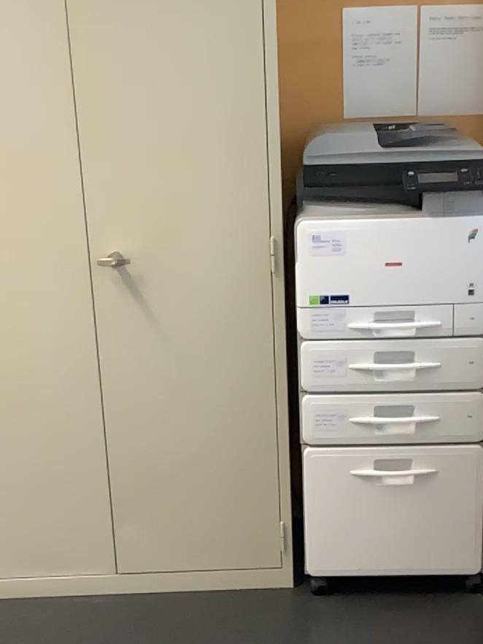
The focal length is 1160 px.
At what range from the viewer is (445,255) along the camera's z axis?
294 cm

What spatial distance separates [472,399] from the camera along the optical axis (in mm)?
3019

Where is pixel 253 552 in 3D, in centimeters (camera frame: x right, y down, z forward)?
(3, 65, 324)

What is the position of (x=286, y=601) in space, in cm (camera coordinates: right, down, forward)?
(12, 77, 316)

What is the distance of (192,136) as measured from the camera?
295 cm

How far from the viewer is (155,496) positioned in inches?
126

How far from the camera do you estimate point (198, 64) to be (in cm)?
291

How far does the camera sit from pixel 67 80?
2.93m

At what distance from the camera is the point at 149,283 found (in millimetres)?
3048

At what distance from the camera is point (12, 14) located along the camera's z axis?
2.89 m

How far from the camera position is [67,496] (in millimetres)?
3209

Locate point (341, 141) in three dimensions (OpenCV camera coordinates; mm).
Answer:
(273, -492, 3232)
